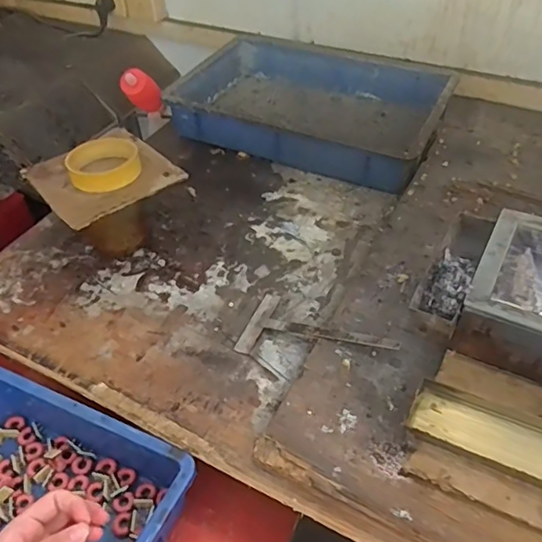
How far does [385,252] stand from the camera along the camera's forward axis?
0.677m

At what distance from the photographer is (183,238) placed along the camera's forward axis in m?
0.745

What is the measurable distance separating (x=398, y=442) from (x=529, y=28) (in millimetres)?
747

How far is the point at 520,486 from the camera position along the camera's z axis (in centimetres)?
45.2

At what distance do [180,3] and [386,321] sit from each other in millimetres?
953

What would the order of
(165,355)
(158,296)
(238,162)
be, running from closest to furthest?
(165,355)
(158,296)
(238,162)

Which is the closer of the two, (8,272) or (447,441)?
(447,441)

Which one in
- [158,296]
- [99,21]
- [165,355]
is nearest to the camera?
[165,355]

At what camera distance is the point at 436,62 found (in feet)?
3.230

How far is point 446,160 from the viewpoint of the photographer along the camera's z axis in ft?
2.659

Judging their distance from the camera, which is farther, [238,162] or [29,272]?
[238,162]

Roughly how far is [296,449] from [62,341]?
0.310 meters

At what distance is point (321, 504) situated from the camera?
46.4 cm

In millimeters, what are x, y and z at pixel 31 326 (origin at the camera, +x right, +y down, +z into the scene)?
(-289, 67, 635)

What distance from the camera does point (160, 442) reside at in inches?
21.16

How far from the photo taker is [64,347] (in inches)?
24.05

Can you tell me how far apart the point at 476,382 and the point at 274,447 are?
0.212m

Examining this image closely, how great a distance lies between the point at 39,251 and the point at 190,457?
385 mm

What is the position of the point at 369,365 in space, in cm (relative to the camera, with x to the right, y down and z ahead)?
(10.4, 10.0, 55.2)

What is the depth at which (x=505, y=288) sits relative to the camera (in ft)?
1.670

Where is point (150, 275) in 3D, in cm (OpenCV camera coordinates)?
(-15.9, 0.6, 69.4)

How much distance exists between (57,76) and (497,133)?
0.892m

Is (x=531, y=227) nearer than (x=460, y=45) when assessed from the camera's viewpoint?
Yes
